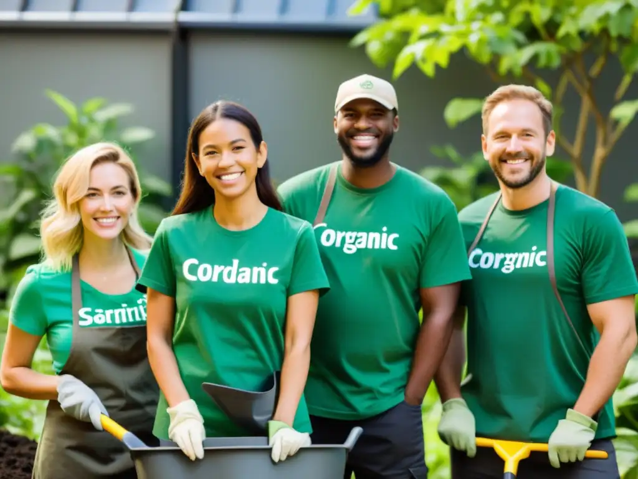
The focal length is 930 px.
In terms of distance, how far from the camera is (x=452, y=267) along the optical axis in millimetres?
3512

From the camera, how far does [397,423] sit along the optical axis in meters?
3.53

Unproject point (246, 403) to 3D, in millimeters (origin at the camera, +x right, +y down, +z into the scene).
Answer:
(-233, 526, 2994)

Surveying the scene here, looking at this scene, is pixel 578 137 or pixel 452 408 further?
pixel 578 137

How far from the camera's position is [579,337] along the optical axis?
11.3 ft

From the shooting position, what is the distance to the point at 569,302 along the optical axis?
11.3 feet

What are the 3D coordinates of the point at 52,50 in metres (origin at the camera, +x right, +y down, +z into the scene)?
(-2.82, -1.99, 9.84)

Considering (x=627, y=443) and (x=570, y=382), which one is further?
(x=627, y=443)

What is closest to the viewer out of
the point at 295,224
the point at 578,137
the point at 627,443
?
the point at 295,224

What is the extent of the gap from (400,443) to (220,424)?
2.57ft

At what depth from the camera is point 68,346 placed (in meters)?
3.44

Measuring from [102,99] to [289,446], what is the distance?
281 inches

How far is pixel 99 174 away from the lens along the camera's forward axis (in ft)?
11.7

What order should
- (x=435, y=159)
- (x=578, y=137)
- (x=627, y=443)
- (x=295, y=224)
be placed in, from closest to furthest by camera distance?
(x=295, y=224), (x=627, y=443), (x=578, y=137), (x=435, y=159)

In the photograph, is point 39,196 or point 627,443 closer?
point 627,443

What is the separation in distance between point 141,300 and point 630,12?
14.1 feet

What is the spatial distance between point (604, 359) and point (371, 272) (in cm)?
90

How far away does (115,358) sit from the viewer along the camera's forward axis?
347 cm

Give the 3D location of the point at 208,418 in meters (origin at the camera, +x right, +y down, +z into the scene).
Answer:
(-0.37, 0.60, 3.10)

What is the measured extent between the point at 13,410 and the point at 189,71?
191 inches

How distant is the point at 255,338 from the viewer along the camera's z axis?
10.1ft

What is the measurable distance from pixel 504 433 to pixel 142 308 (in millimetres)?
1440

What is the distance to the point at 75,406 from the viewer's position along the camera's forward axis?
3311 millimetres
